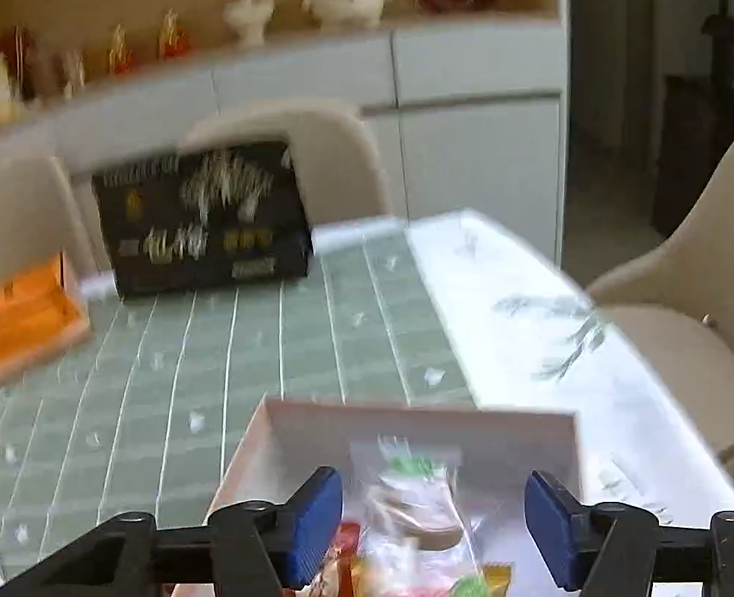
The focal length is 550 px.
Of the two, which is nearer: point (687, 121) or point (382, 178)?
point (382, 178)

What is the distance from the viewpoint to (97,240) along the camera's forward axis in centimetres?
125.6

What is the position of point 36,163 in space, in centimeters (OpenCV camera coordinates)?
(-79.6, -33.5, 113.0)

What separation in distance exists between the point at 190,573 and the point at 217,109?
126.8 centimetres

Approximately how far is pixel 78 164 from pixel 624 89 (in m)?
2.60

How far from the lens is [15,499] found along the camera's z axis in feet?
1.24

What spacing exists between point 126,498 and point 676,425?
1.350ft

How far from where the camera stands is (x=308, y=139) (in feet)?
2.92

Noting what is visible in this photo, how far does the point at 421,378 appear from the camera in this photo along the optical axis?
0.44m

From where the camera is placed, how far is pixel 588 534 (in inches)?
3.30

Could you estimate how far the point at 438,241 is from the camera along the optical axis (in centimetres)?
61.4

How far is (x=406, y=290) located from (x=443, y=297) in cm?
4.0

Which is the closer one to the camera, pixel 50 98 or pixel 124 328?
pixel 124 328

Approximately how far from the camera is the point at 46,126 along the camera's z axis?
45.24 inches

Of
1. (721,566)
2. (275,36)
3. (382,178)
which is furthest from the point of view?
(275,36)

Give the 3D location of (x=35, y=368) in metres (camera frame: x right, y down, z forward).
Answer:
(-0.371, 0.068, 0.533)

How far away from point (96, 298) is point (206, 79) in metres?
0.73

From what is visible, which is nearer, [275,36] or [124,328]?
[124,328]

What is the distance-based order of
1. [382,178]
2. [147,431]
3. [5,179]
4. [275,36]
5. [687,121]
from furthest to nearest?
[687,121], [275,36], [5,179], [382,178], [147,431]

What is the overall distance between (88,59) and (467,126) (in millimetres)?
1052

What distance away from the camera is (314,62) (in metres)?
1.19

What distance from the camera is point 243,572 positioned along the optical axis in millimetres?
70

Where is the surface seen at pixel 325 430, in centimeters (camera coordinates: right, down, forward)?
(-2.7, 8.3, 34.4)
